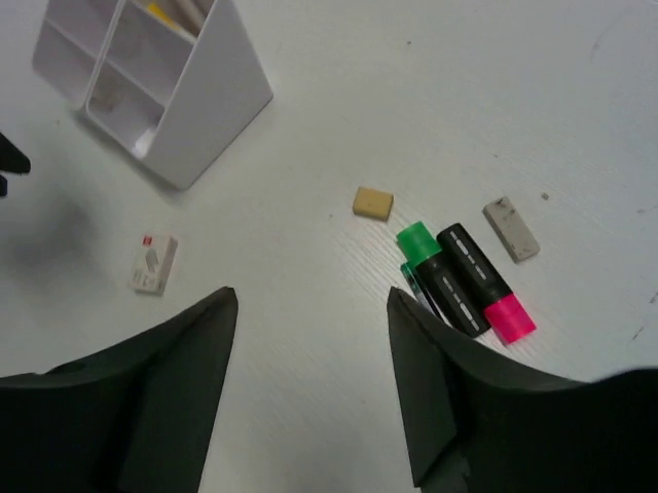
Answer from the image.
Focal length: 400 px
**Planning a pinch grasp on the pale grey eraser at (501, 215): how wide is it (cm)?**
2.4 cm

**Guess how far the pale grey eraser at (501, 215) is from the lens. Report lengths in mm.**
337 mm

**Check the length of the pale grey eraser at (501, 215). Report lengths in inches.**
2.1 in

